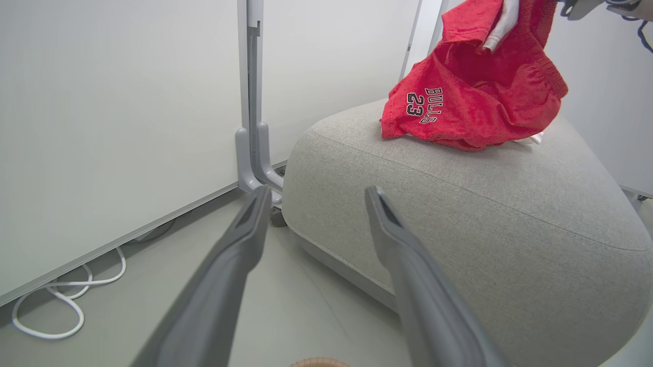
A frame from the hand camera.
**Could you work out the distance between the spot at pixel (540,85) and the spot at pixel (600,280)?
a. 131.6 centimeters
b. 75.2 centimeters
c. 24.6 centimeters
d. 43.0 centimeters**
c. 24.6 centimeters

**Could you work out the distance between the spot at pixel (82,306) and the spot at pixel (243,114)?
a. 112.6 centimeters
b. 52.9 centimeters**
b. 52.9 centimeters

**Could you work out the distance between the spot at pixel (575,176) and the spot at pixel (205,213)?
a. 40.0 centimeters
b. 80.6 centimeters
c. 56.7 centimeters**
b. 80.6 centimeters

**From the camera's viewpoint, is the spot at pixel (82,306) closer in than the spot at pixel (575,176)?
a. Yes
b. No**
b. No

